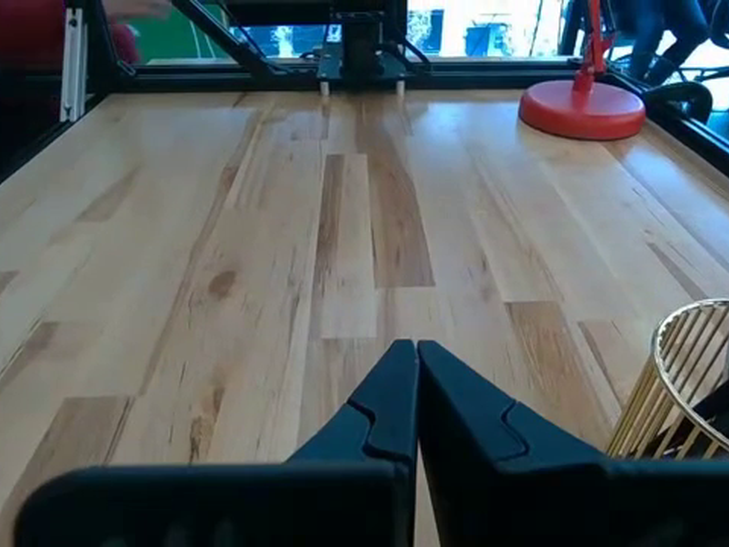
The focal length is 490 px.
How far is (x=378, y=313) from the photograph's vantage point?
33.2 cm

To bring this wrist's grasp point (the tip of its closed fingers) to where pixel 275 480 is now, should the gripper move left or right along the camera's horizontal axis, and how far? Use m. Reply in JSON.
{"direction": "left", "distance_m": 0.019}

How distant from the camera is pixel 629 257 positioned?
379 millimetres

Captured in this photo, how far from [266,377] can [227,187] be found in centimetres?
24.7

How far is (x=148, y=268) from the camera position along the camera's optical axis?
1.230ft

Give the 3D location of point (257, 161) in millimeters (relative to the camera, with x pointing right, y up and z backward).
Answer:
(-113, 118, -522)

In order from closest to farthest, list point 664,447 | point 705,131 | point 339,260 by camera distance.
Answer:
point 664,447
point 339,260
point 705,131

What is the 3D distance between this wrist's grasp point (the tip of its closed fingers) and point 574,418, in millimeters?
194

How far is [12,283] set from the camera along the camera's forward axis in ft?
1.185

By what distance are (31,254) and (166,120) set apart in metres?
0.289

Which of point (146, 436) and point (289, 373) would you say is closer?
point (146, 436)

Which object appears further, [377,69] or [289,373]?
[377,69]

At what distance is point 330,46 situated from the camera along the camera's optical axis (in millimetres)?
777

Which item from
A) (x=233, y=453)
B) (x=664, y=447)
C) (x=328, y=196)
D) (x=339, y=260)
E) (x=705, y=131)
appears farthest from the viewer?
(x=705, y=131)

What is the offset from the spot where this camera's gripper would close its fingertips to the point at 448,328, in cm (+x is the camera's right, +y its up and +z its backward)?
(4.2, -1.8, -21.1)

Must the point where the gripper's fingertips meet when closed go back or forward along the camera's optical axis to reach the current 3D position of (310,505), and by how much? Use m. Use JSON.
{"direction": "back", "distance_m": 0.074}

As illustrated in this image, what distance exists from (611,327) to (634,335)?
0.56 inches

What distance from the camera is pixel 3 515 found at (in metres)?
0.227

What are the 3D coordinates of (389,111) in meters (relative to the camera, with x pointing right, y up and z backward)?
(0.033, 0.211, -0.640)

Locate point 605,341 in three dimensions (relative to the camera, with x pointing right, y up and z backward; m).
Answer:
(0.153, -0.043, -0.308)

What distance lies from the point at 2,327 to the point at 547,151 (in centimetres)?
51.7

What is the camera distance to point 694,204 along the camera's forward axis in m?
0.443

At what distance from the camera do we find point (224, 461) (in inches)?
9.74

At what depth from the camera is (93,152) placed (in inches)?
21.45

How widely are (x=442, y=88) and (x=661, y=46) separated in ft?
9.241

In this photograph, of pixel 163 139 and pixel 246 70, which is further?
pixel 246 70

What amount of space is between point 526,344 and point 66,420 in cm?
26.9
